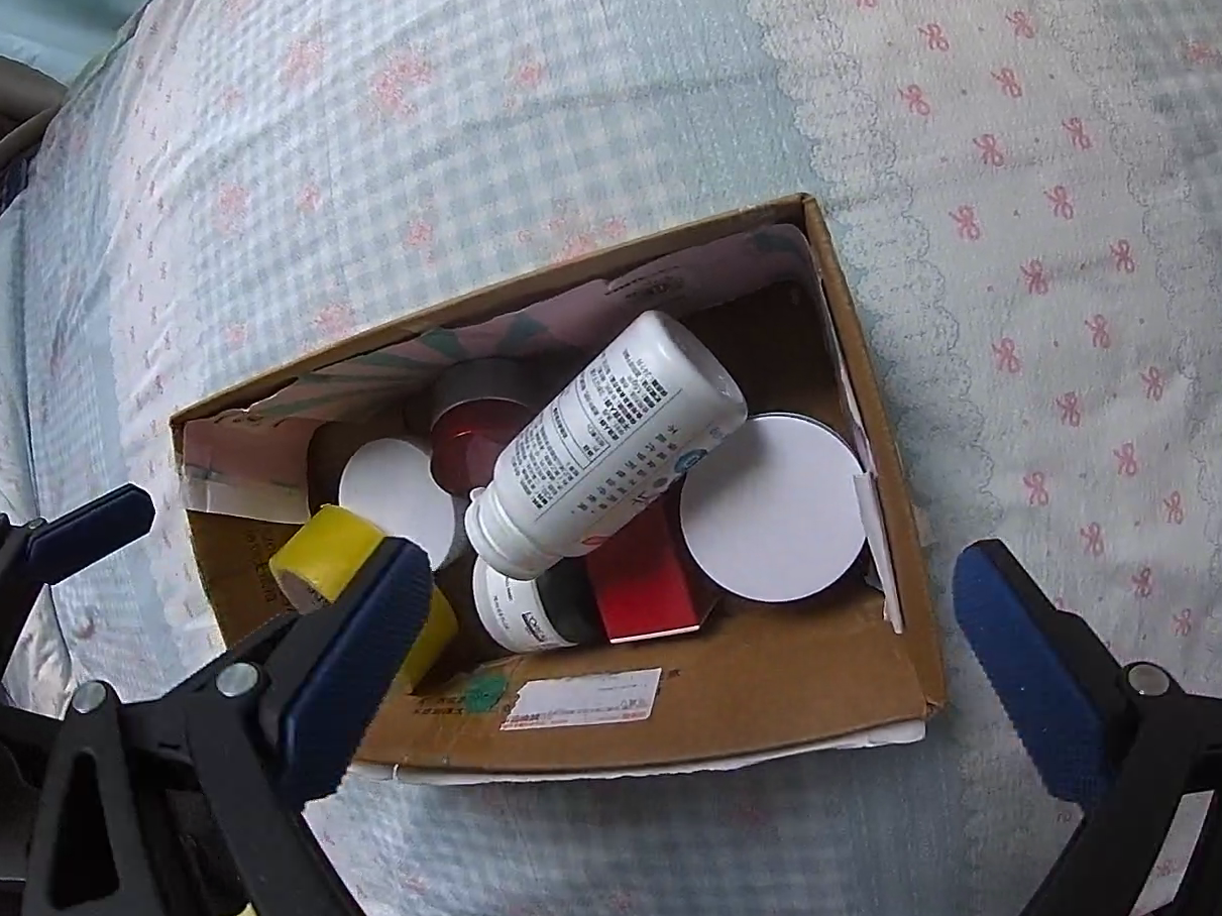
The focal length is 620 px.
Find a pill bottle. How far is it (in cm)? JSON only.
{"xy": [609, 447], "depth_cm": 18.8}
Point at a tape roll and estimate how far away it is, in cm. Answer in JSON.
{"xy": [339, 548], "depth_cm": 23.4}
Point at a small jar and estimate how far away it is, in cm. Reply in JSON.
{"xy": [525, 608], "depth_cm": 23.5}
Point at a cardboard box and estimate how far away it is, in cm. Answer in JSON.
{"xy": [787, 701], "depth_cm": 18.6}
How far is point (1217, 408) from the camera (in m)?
0.215
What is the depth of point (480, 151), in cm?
29.3
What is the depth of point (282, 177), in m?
0.327
